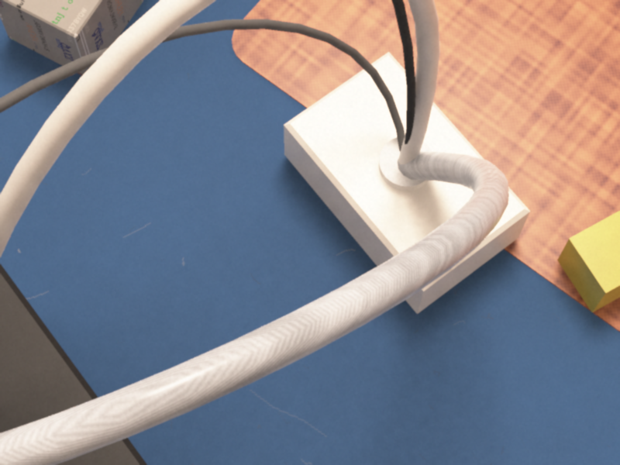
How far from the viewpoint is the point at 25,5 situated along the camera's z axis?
573 millimetres

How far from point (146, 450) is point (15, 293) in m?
0.115

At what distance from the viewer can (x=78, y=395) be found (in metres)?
0.449

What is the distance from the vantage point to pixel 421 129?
0.508 meters

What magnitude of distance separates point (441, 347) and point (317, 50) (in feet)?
0.489

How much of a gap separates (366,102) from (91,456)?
201 mm

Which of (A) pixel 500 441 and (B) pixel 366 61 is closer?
(B) pixel 366 61

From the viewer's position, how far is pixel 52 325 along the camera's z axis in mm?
565

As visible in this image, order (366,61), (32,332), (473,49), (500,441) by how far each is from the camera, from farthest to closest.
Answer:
(473,49) → (500,441) → (366,61) → (32,332)

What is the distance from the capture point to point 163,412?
1.064ft

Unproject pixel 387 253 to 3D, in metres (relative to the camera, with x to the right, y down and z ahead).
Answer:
(0.032, 0.008, 0.547)

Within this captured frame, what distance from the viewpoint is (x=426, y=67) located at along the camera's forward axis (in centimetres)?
45.2

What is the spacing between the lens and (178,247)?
578 millimetres

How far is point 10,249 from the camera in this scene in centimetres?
57.7

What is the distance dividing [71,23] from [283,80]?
3.87 inches

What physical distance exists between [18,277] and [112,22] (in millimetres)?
122

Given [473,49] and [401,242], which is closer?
[401,242]

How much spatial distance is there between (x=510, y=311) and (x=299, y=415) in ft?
0.329

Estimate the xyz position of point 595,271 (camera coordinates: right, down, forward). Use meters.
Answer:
(0.117, 0.016, 0.545)

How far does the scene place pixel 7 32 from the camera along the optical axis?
0.606 metres

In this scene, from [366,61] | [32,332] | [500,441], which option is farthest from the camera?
[500,441]

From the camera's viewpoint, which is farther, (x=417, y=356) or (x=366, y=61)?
(x=417, y=356)

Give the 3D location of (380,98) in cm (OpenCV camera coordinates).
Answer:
(3.0, -5.6, 56.3)
